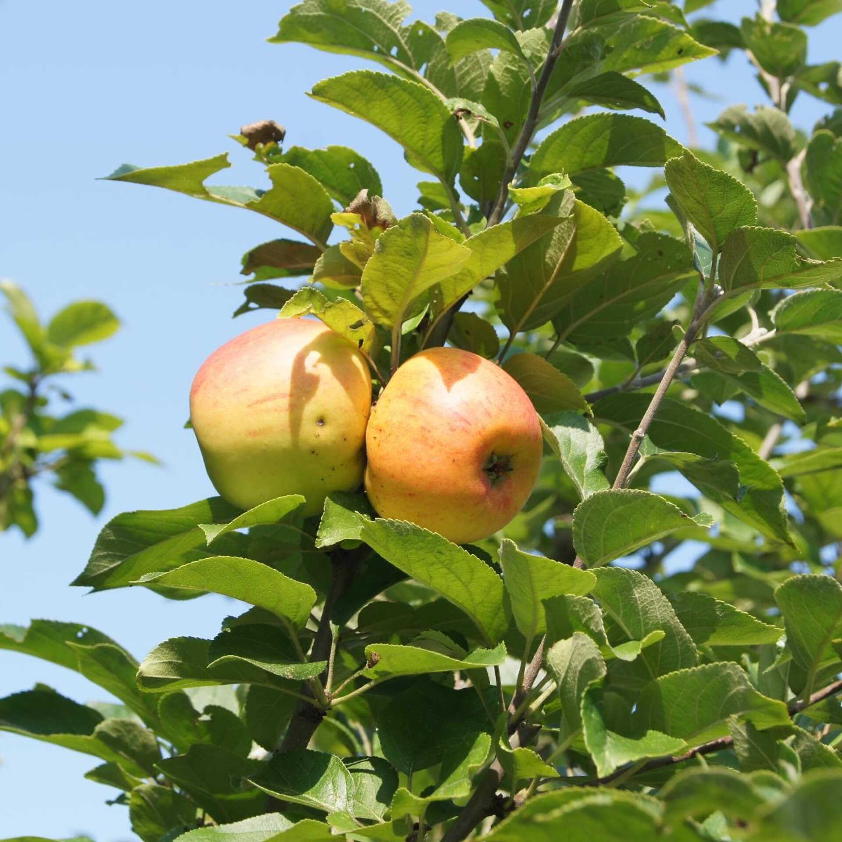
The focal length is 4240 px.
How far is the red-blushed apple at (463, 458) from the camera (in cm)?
166.0
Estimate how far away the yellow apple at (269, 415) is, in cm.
167.1
